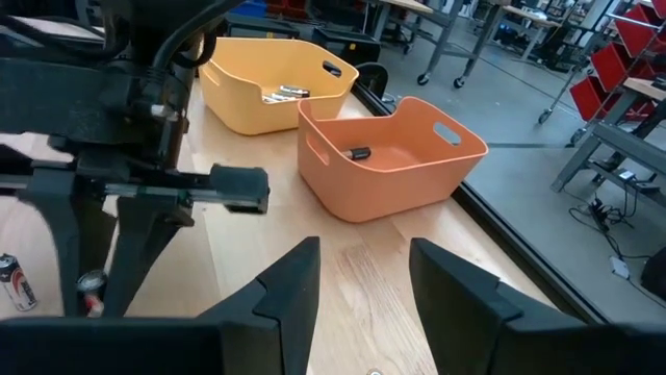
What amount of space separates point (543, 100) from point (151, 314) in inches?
200.62

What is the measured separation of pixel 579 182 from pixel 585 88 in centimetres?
121.0

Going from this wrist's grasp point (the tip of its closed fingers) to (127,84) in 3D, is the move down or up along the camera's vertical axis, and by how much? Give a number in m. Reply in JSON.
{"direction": "up", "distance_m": 0.066}

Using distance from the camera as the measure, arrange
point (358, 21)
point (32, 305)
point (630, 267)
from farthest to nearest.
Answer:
point (358, 21)
point (630, 267)
point (32, 305)

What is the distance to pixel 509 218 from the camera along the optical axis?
6.694 feet

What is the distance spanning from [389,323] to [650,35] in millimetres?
3860

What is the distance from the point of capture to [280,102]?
41.5 cm

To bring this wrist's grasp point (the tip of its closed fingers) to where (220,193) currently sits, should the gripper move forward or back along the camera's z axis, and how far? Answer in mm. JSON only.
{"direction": "forward", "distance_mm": 90}

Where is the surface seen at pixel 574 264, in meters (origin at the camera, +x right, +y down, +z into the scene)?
(1.310, 0.406, 1.837)

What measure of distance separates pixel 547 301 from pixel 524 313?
0.333 metres

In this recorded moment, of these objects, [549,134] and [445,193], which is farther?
[549,134]

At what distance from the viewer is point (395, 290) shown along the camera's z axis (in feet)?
0.973

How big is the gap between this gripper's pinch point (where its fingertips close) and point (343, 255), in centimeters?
20.8

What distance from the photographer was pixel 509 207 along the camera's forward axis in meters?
2.127

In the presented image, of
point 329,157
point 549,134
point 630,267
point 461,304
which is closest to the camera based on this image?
point 461,304

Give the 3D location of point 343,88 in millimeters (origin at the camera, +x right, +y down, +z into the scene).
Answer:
(12, -150, 501)

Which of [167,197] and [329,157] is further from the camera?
[329,157]

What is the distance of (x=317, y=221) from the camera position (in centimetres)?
34.0

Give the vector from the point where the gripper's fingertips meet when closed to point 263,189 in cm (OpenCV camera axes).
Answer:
(-5.3, -1.9, 9.4)

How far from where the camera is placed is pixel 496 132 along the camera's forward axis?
3.097m

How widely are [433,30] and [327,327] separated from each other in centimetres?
419.6

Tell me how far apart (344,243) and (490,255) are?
16.5 centimetres

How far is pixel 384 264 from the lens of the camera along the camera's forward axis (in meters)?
0.318

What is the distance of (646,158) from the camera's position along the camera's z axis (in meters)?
2.100

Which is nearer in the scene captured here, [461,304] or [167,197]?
[461,304]

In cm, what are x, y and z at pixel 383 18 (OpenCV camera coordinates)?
(43.4, -155.1, 305.6)

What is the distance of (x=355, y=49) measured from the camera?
2.390 metres
